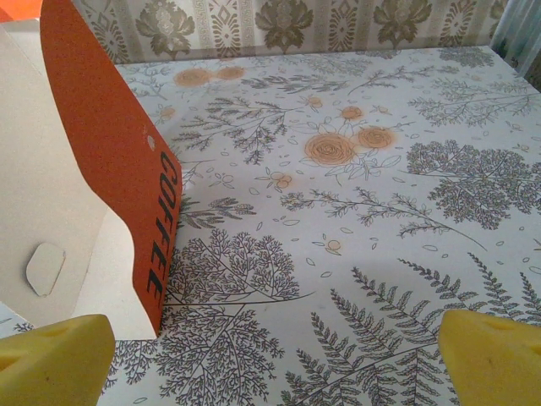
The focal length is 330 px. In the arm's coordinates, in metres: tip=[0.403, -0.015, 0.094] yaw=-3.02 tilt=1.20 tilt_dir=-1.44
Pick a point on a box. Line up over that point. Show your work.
Box: at (90, 183)
Going straight down, the gripper lands at: (282, 399)
Gap right in the image ≈ -0.070 m
Gap up in the image ≈ 0.055 m
Image right, in the arm's axes = (cos(yaw), sin(yaw)) = (cos(-3.02), sin(-3.02)) = (-0.993, -0.121)
Image up, in the arm's axes = (-sin(yaw), cos(yaw)) = (0.121, -0.993)
Move = gap right · image right + gap up · image up = -0.070 · (-0.993, -0.121) + 0.055 · (0.121, -0.993) = (0.076, -0.046) m
Goal = tip + move = (0.403, -0.015) + (0.076, -0.046) = (0.479, -0.061) m
Length of the move = √(0.076² + (-0.046)²) = 0.089 m
Lined up before the move (within 0.02 m)? 0.089 ≥ 0.02, so no
